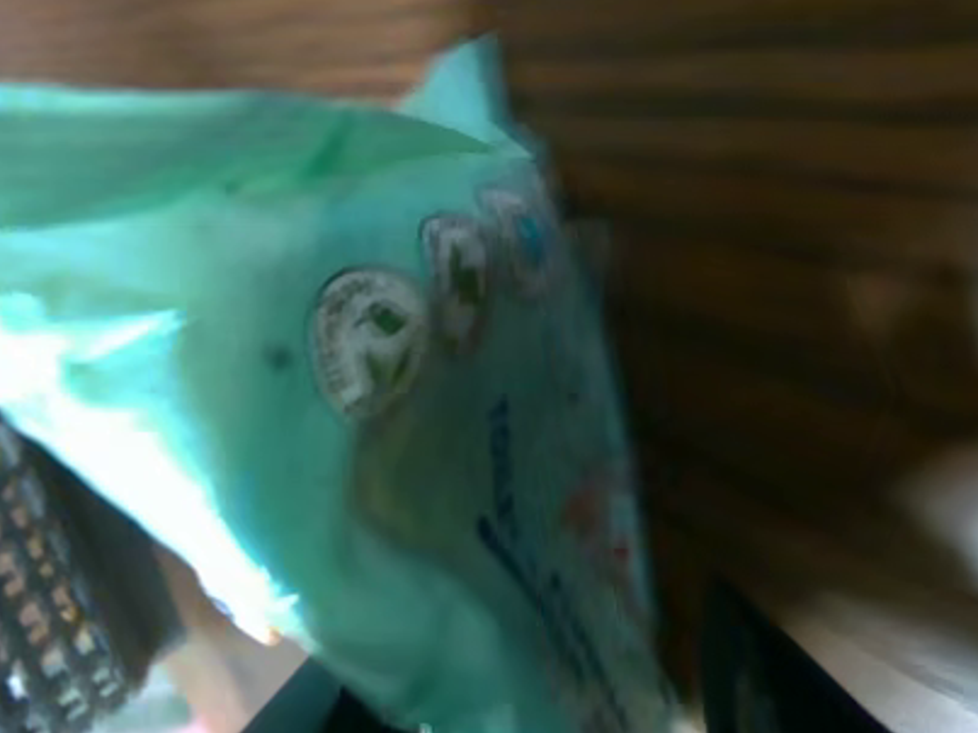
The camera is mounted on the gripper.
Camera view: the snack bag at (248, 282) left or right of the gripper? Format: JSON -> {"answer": "left"}
